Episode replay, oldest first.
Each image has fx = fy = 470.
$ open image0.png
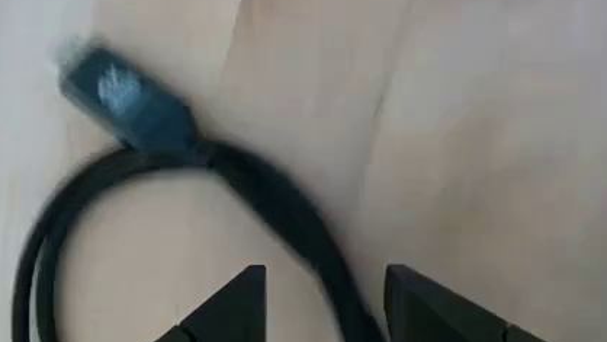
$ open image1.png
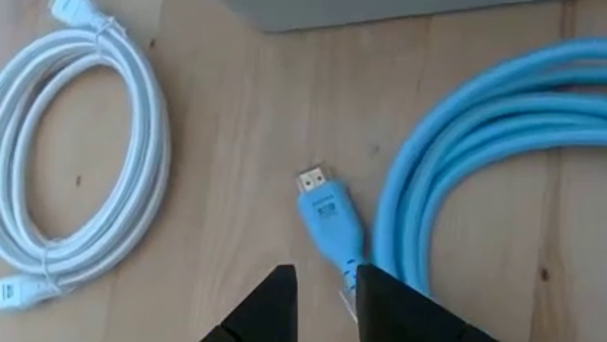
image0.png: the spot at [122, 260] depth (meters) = 0.14
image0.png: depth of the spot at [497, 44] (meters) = 0.12
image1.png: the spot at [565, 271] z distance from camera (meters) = 0.17
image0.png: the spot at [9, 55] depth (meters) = 0.15
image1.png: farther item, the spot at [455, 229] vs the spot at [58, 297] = spot at [58, 297]
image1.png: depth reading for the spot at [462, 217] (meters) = 0.18
